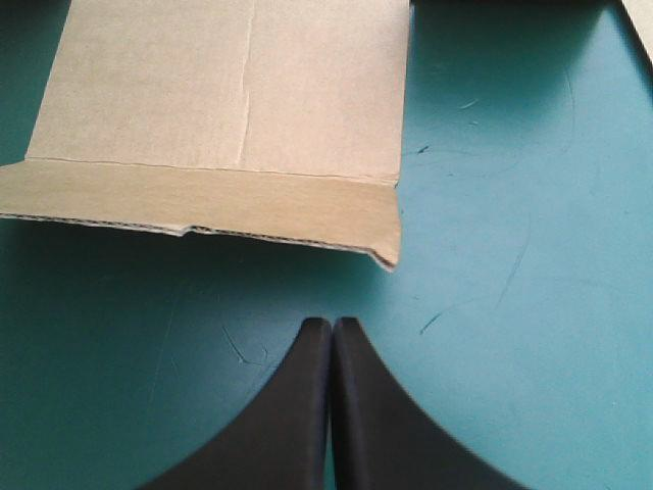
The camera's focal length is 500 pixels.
> Please tell me the depth of point (290, 410) as seen from the camera. Use a full sentence.
From the lens, point (290, 410) is about 3.1 inches away.
> How far is point (607, 296) to point (299, 425)? Use a full sentence.
Point (299, 425) lies at a distance from point (607, 296) of about 6.8 inches.
> So how far away from us is point (299, 425) in this picture? Use a full sentence.
From the look of it, point (299, 425) is 2.9 inches from the camera.
> camera to point (603, 116) distance pls
Use a full sentence.
The camera depth at point (603, 116) is 8.9 inches.
> Is point (607, 296) nearer to the camera than point (14, 32), or the other way round? Use a full sentence.
Between point (14, 32) and point (607, 296), the one closer to the camera is point (607, 296).
> In the actual world, point (603, 116) is how far from point (290, 410)? Use a full sentence.
The direct distance between point (603, 116) and point (290, 410) works out to 8.3 inches.
> What's the depth of point (637, 88) in this frame? Use a full sentence.
From the viewpoint of this photo, point (637, 88) is 9.0 inches away.
> Let me know whether point (463, 274) is farther from the camera than 4 inches.
Yes.
